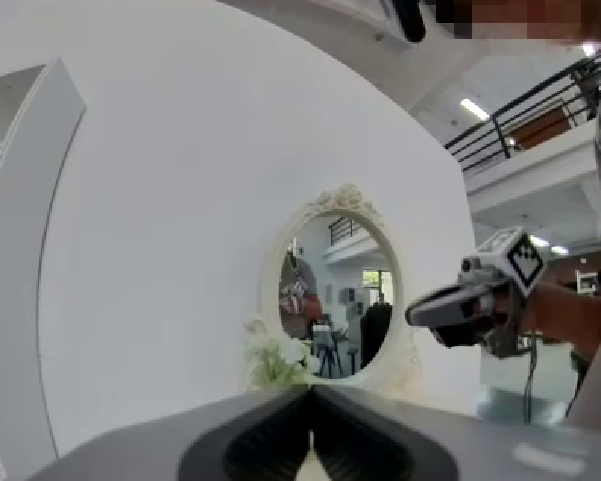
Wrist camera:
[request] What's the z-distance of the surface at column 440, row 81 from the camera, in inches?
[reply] Roughly 135 inches.
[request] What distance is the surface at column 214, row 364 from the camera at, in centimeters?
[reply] Its depth is about 56 centimeters.
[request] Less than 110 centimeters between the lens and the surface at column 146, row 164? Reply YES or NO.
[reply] YES
